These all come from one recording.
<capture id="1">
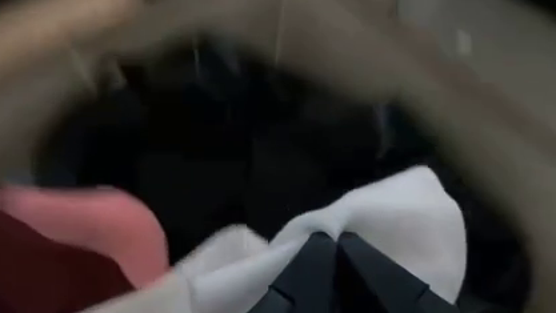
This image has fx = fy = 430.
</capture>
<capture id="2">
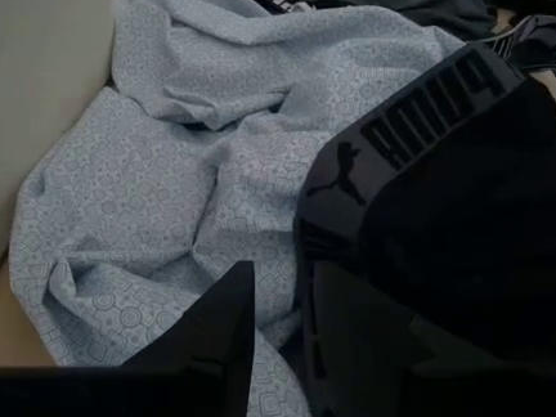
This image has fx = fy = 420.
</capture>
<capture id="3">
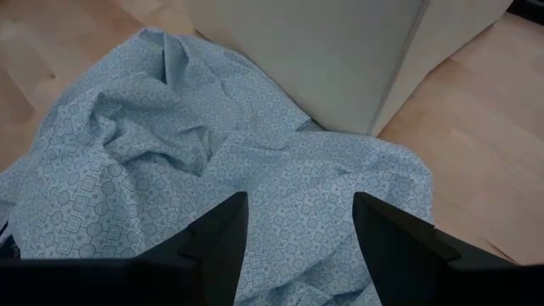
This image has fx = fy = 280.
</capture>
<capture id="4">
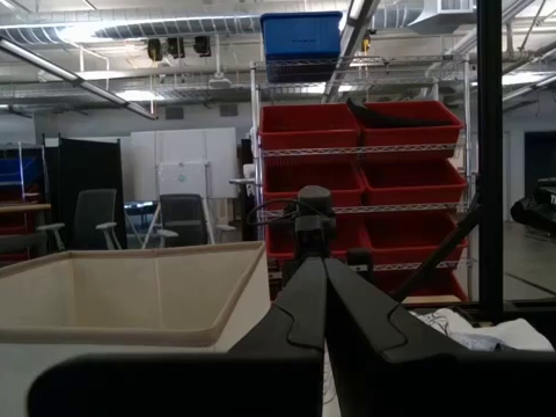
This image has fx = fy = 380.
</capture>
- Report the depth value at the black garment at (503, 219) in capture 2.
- about 6.7 inches
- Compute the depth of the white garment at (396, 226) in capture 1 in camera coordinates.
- about 5.0 inches
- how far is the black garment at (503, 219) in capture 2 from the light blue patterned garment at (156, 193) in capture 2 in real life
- about 6.6 inches
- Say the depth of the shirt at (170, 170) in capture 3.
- about 7.8 inches
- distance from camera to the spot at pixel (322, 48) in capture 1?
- about 11.4 inches
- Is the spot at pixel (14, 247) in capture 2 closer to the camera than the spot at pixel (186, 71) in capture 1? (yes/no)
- yes
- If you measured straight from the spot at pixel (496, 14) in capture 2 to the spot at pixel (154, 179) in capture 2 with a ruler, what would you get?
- about 15.8 inches
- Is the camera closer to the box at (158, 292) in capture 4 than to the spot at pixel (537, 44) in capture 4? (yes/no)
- yes
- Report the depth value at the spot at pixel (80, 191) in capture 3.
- about 6.5 inches
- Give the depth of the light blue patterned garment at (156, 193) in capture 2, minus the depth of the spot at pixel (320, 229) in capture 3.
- 1.3 inches
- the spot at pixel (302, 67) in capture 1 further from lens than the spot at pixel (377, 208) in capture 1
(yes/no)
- yes
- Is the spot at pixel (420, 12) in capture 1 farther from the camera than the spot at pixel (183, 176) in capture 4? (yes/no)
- no
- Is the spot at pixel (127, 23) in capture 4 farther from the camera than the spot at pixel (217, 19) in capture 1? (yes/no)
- yes
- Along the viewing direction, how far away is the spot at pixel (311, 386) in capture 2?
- about 6.4 inches
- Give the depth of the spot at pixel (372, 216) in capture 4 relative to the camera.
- about 88.4 inches
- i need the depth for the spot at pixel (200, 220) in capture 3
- about 3.1 inches
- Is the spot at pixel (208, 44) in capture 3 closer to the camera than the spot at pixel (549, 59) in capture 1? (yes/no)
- yes
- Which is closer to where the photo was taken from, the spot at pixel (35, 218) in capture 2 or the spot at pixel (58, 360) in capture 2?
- the spot at pixel (58, 360) in capture 2
